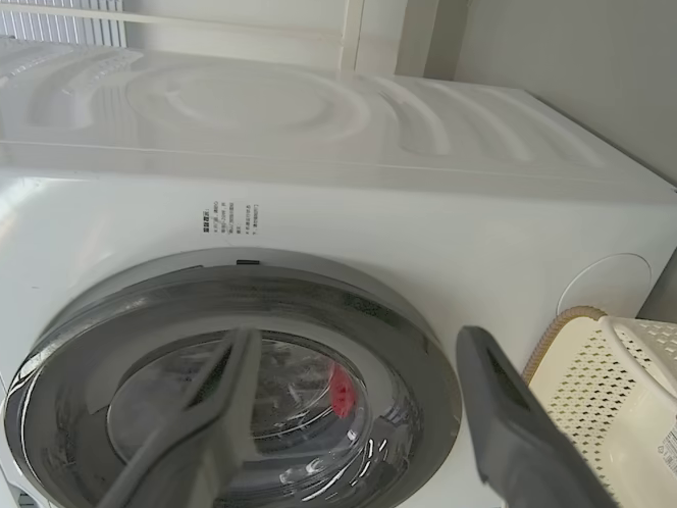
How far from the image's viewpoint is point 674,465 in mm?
527

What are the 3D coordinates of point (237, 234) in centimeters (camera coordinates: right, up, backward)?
(-9.1, 1.7, -44.8)

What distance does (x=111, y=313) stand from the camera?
0.42m

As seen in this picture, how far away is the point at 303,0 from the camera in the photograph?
4.341 feet

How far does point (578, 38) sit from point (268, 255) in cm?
61.6

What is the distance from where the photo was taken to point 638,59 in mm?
640

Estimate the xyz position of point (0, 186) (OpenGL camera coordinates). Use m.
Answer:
(-0.269, 0.053, -0.398)

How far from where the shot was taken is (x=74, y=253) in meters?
0.44

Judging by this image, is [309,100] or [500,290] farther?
[309,100]

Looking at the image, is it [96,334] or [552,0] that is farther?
[552,0]

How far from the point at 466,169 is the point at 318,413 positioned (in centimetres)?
40.4

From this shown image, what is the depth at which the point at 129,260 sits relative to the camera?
45.0cm

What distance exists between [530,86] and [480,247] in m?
0.53

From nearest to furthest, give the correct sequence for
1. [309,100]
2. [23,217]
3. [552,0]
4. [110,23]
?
[23,217], [309,100], [552,0], [110,23]

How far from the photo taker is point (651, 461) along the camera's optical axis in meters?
0.56

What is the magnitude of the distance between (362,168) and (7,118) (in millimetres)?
335

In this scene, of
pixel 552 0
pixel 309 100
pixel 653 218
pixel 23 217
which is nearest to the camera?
pixel 23 217

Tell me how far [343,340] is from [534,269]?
0.21 metres

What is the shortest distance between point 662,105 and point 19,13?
1.41 m

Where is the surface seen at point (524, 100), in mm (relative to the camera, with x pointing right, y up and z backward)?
(297, 244, -818)

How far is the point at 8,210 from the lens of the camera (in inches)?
16.11

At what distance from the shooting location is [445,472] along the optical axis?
0.69 m
